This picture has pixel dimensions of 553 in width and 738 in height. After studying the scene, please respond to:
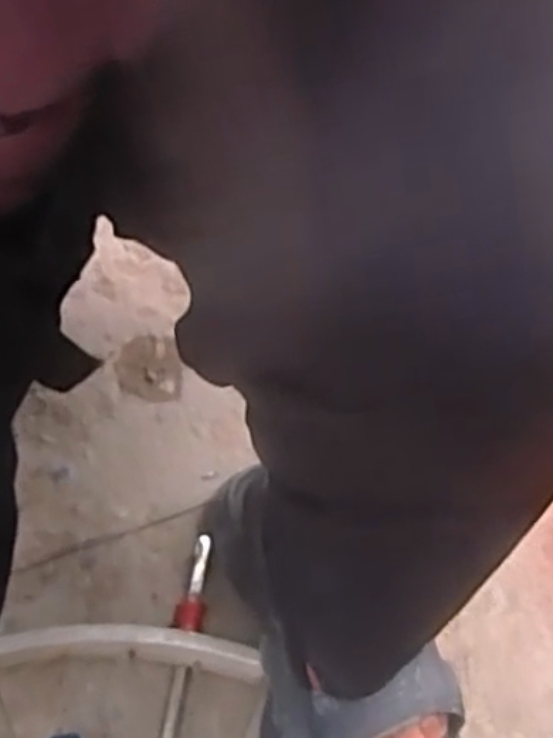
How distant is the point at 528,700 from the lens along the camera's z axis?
2.112 feet

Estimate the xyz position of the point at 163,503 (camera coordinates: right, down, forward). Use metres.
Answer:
(-0.088, 0.105, 0.704)

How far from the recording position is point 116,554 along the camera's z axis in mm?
669

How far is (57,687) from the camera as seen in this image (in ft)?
1.988

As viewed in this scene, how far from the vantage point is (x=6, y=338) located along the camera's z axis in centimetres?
50.1

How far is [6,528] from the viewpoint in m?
0.494

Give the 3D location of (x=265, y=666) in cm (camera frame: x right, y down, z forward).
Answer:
(-0.7, 19.8, 58.7)

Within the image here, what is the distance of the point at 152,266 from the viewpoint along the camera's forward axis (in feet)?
2.762

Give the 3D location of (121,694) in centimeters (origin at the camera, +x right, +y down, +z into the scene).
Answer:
(-10.8, 22.6, 60.4)

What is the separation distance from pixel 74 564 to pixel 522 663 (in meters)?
0.339

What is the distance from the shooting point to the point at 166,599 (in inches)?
25.72

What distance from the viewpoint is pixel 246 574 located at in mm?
635

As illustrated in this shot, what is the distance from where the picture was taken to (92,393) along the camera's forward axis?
0.761 metres
